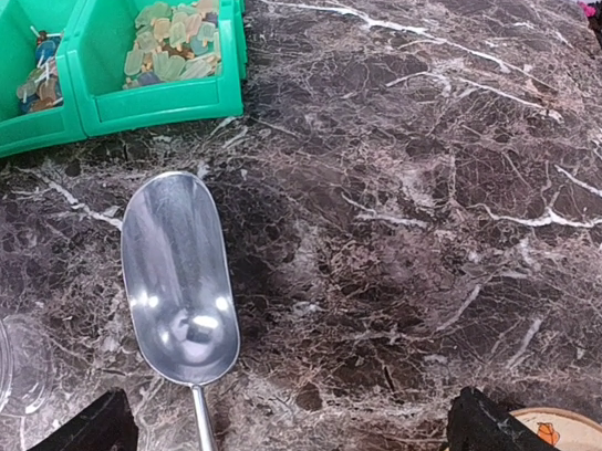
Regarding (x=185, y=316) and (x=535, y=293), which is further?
(x=535, y=293)

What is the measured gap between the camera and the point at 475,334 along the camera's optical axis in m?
0.219

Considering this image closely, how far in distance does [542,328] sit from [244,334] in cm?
20.1

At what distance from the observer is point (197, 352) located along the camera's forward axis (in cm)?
20.2

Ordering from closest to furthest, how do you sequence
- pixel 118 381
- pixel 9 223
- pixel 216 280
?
pixel 216 280 < pixel 118 381 < pixel 9 223

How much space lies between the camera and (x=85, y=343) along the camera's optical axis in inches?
8.71

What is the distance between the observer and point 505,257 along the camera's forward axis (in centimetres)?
23.6

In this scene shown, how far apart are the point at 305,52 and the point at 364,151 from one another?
0.109 metres

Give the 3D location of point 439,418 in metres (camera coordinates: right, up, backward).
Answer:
(0.086, -0.118, -0.202)

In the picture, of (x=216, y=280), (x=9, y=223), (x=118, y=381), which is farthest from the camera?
(x=9, y=223)

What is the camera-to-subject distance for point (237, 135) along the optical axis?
272mm

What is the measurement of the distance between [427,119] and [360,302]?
14.9cm

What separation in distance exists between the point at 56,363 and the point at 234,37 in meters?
0.253

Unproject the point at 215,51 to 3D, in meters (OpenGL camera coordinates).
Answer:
(-0.072, 0.149, -0.294)

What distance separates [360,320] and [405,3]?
30.4 cm

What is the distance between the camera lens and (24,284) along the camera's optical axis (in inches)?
9.26

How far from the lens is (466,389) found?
0.679ft

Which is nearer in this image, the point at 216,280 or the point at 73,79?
the point at 216,280

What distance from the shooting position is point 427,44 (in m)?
0.303

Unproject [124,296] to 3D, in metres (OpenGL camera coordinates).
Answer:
(-0.118, -0.048, -0.232)

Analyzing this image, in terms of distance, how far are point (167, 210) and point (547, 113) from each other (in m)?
0.315

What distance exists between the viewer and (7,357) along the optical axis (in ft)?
0.706
